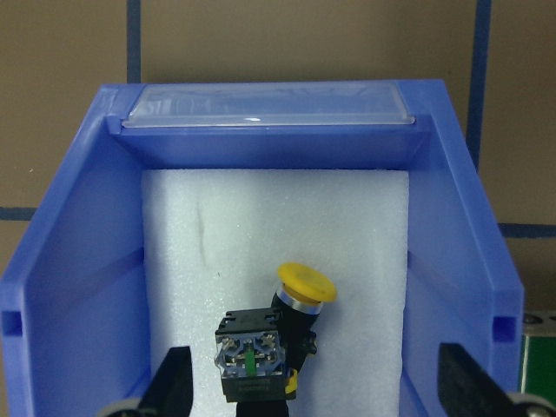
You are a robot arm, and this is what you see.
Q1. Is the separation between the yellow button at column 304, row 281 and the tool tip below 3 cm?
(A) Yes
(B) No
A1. B

